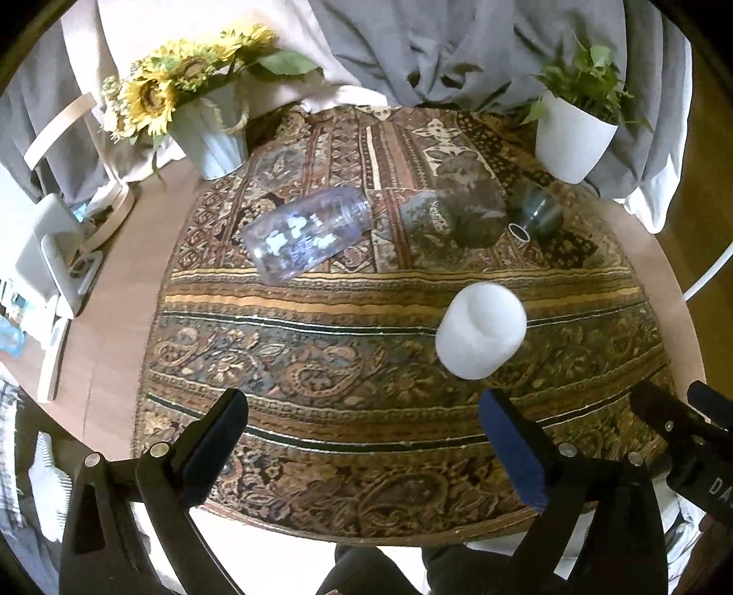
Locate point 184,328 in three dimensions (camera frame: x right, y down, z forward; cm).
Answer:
(-20.0, 2.1, 26.9)

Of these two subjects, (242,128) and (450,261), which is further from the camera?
(242,128)

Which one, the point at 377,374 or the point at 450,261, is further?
the point at 450,261

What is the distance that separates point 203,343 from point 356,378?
0.541 ft

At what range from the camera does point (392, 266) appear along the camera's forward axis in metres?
0.29

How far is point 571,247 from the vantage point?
296mm

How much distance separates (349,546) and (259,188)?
1.489 ft

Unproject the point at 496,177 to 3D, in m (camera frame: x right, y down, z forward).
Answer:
(0.208, -0.206, 0.367)

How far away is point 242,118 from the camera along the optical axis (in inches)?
13.50

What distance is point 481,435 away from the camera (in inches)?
8.07

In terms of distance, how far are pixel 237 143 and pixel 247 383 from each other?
392 mm

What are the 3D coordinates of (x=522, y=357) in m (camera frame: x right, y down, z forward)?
(0.152, 0.046, 0.235)

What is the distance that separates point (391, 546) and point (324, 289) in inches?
9.79

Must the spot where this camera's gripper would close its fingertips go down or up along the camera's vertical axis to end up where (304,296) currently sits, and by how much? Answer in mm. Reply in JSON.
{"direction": "up", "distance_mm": 48}

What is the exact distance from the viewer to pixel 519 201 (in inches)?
10.95

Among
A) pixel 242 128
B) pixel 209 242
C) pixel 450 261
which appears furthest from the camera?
pixel 242 128

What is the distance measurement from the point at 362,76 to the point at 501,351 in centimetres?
56.6

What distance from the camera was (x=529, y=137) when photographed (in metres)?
0.41

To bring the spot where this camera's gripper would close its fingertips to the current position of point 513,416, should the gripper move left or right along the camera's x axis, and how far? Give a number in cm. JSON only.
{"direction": "right", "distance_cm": 5.3}

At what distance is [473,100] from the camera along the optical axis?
1.269 ft

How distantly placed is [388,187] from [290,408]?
299 millimetres

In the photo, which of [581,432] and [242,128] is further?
[242,128]

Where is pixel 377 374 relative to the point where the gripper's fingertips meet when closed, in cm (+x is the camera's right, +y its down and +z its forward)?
(1.3, 2.1, 10.7)

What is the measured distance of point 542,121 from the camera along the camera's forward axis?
0.32 meters

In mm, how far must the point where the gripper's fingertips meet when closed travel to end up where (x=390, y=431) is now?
107

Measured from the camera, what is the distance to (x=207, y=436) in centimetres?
7.4

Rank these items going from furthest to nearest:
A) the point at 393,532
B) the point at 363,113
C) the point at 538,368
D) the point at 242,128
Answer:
the point at 363,113 > the point at 242,128 > the point at 538,368 > the point at 393,532
